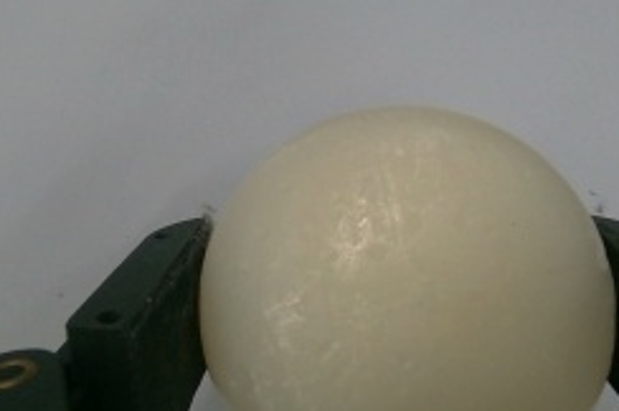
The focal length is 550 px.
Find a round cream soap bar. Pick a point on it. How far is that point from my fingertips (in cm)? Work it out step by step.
Where the fingertips would meet: at (384, 257), depth ≈ 11.4 cm
Round cream soap bar: at (407, 303), depth ≈ 7.3 cm
Forward = object depth − fingertip depth = 7.3 − 11.4 = -4.1 cm
Right of the fingertips ≈ 0.0 cm
Down from the fingertips ≈ 0.3 cm
Total distance = √(forward² + right² + down²) = √((-4.1)² + 0.0² + 0.3²) = 4.1 cm
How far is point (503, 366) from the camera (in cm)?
7.2
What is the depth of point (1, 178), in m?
0.143
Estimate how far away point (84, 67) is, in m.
0.155
